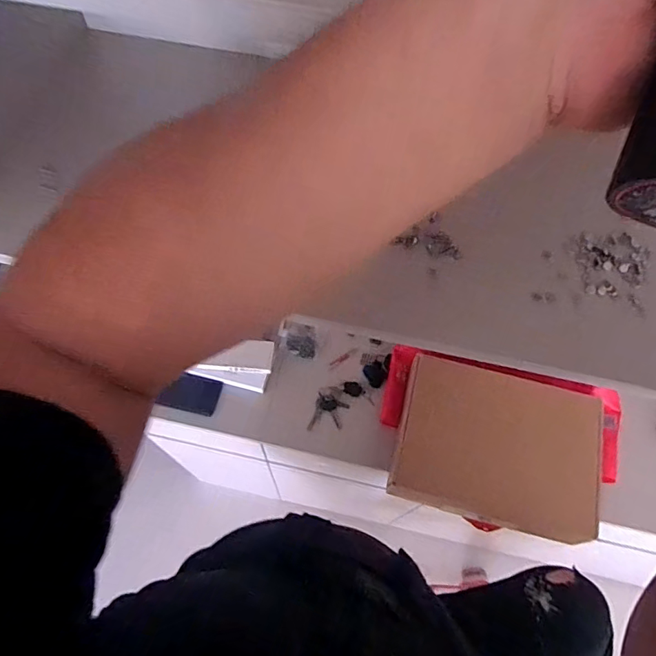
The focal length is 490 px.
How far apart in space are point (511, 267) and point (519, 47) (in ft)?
1.163

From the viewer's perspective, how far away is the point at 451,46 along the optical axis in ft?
0.492

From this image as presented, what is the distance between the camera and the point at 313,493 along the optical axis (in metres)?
1.398

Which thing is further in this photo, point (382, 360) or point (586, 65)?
point (382, 360)

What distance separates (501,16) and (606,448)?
961 mm

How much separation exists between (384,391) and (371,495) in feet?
1.927

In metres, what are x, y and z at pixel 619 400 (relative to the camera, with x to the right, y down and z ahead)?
(0.577, 0.144, 0.962)

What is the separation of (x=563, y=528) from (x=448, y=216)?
0.608 m

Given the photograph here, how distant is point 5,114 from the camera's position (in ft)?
1.722

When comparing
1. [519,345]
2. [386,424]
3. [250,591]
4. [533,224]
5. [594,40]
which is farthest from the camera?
[386,424]

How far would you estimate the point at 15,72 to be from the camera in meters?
0.523

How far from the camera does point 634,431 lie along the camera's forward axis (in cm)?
93.4

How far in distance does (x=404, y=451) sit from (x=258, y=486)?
0.570 m

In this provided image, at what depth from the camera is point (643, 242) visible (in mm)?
497

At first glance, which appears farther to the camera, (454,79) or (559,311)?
(559,311)

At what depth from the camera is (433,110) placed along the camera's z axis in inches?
6.45

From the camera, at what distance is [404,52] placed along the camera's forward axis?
15.3cm

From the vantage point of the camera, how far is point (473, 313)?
0.463 m

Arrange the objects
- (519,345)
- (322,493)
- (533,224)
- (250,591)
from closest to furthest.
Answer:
1. (250,591)
2. (519,345)
3. (533,224)
4. (322,493)

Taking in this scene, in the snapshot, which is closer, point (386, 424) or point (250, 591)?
point (250, 591)

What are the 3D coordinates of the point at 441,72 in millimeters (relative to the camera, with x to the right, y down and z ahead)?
(36, -82, 156)

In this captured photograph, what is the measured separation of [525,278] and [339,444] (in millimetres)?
609

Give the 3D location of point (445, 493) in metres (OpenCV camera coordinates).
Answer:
(0.205, 0.289, 0.848)
